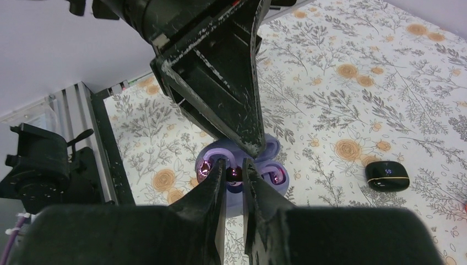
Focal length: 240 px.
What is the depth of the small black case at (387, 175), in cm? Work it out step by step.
Actual size ≈ 4.4 cm
Opposite edges: (387, 160), (387, 192)
Size in pixels = 192 − 160 = 32 px
Distance = focal length × actual size / size in pixels = 240 × 4.4 / 32 = 33.0 cm
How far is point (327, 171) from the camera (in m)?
0.365
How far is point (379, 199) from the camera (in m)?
0.332
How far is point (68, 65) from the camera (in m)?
0.532
